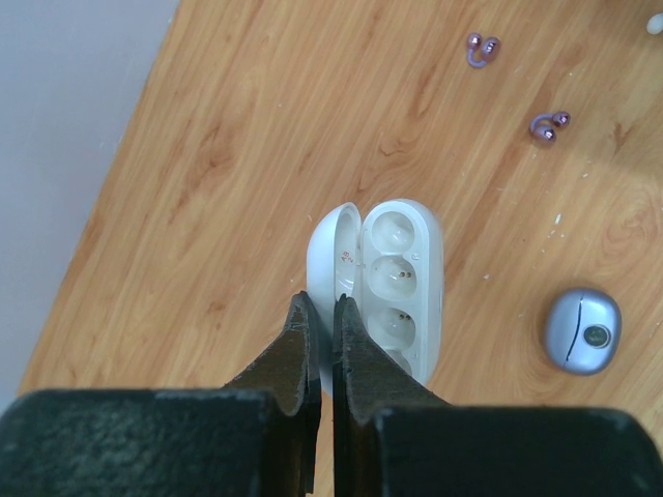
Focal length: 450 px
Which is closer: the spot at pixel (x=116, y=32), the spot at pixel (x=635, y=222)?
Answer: The spot at pixel (x=635, y=222).
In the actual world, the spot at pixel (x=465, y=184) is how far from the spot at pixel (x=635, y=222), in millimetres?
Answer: 127 mm.
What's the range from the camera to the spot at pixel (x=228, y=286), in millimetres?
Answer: 480 mm.
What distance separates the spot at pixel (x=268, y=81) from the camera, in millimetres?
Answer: 477 mm.
